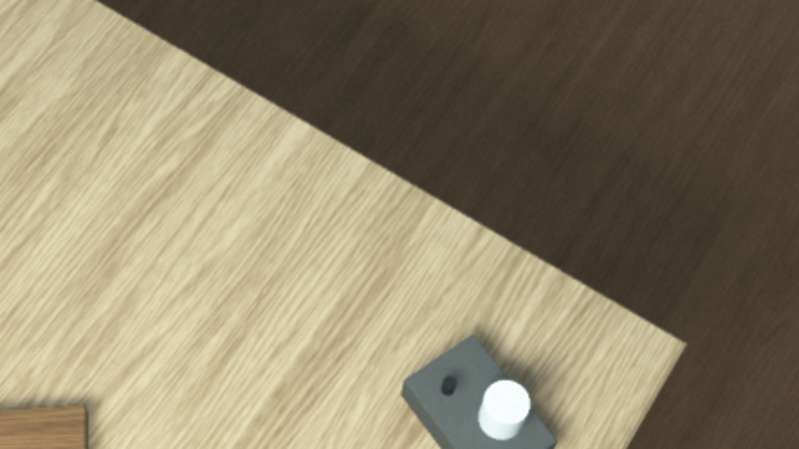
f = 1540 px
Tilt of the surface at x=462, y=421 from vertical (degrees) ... 90
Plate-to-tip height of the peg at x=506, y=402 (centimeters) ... 2.6
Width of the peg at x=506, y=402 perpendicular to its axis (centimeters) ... 2.5
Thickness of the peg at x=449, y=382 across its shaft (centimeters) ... 0.8
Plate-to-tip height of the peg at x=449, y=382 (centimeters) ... 1.0
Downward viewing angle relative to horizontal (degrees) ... 64
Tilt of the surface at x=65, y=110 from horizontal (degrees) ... 0
